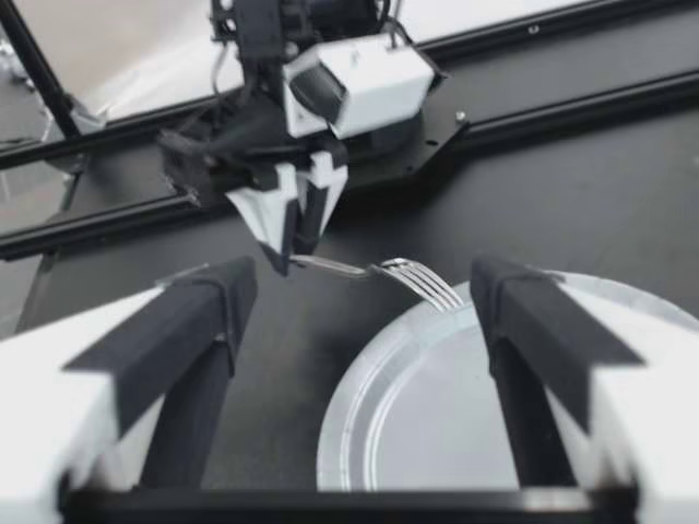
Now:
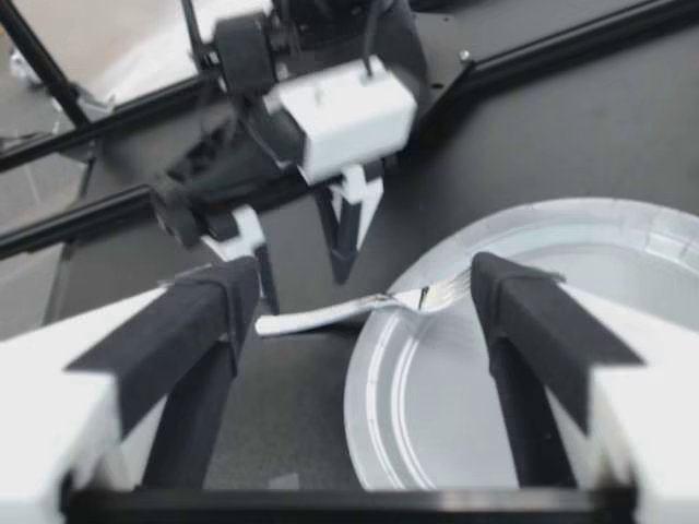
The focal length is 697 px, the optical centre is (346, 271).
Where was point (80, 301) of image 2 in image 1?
[54, 317]
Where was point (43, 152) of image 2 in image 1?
[29, 159]
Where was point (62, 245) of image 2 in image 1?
[41, 257]
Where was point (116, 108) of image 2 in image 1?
[108, 124]
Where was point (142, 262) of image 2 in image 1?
[122, 284]
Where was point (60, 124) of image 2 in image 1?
[50, 134]
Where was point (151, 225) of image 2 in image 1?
[132, 245]
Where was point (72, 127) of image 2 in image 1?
[62, 137]
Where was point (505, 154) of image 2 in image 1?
[492, 217]
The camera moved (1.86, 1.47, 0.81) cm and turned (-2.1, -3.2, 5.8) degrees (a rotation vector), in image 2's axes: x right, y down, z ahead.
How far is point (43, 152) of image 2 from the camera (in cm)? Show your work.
Match in image 1: (29, 159)
Lens distortion: small
Without the rotation = (29, 159) rotated by (2.1, 3.2, -5.8) degrees = (62, 166)
Disparity in x = 62 − 43 = 19 px
Pixels from centre = 62 − 346 = -284 px
Depth = (focal length × move right − pixels from centre × move ahead) ÷ disparity = (697 × 1.86 − (-284) × 0.81) ÷ 19 = (1296.42 − (-230.04)) ÷ 19 = 1526.46 ÷ 19 = 80.3 cm
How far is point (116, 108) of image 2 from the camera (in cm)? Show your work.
Match in image 1: (108, 124)
Lens distortion: small
Without the rotation = (108, 124) rotated by (2.1, 3.2, -5.8) degrees = (134, 123)
Disparity in x = 134 − 116 = 18 px
Pixels from centre = 134 − 346 = -212 px
Depth = (focal length × move right − pixels from centre × move ahead) ÷ disparity = (697 × 1.86 − (-212) × 0.81) ÷ 18 = (1296.42 − (-171.72)) ÷ 18 = 1468.14 ÷ 18 = 81.6 cm
